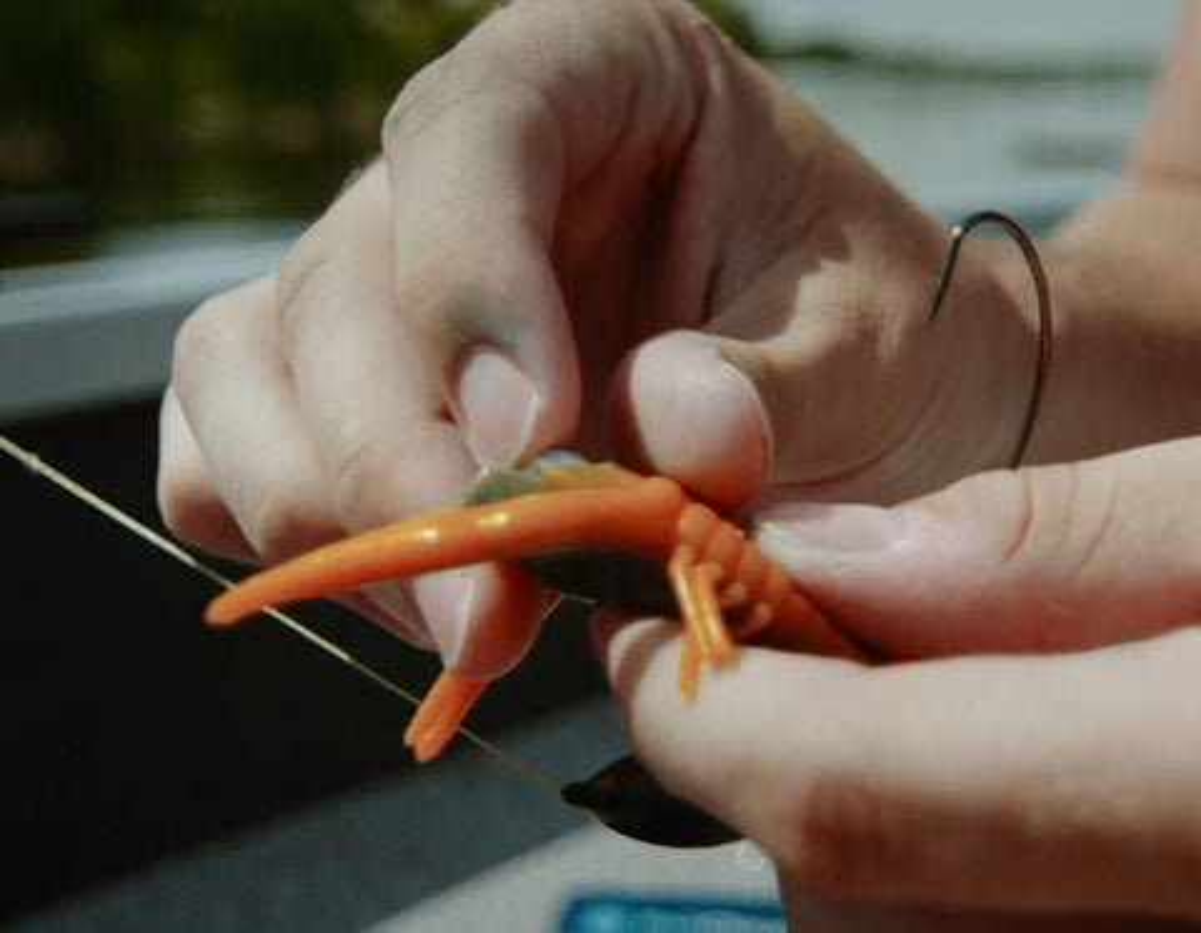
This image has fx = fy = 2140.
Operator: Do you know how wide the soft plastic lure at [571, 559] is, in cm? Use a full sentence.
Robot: The breadth of the soft plastic lure at [571, 559] is about 3.0cm.
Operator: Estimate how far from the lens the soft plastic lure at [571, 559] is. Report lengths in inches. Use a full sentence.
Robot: The z-distance from the camera to the soft plastic lure at [571, 559] is 7.8in.
